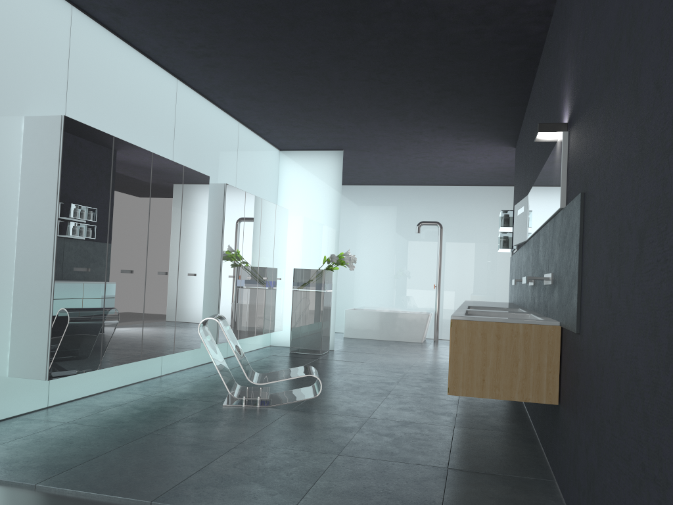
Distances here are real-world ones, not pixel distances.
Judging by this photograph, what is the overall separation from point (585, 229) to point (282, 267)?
25.1ft

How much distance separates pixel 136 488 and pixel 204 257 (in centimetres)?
429

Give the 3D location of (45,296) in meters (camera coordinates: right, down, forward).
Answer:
(-2.42, 0.26, 4.85)

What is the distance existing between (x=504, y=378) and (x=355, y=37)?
3793 millimetres

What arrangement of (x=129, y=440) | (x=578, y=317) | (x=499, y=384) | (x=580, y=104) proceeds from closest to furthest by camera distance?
(x=578, y=317), (x=580, y=104), (x=499, y=384), (x=129, y=440)

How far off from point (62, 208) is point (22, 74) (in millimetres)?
1186

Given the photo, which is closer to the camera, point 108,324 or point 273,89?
point 108,324

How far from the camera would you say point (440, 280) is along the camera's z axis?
13.5 m

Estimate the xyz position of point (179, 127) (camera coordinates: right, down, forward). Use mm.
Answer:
(-2026, -1774, 7533)

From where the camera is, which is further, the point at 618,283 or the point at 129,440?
the point at 129,440

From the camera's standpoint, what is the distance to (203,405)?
5784 mm

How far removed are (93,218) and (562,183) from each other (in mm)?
3980

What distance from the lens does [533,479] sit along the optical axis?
398 cm

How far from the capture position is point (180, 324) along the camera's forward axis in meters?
6.94

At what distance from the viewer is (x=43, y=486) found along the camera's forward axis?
3.44 meters

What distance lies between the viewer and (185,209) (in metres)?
6.94

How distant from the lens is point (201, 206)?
734 centimetres

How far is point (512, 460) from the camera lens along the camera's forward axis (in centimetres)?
440

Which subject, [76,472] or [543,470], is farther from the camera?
[543,470]

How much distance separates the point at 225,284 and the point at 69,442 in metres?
3.96

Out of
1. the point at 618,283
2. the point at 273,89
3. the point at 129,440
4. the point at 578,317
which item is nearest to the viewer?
the point at 618,283

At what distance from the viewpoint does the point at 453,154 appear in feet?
35.9

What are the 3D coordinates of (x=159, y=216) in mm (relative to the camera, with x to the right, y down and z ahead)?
(-1942, -532, 6389)
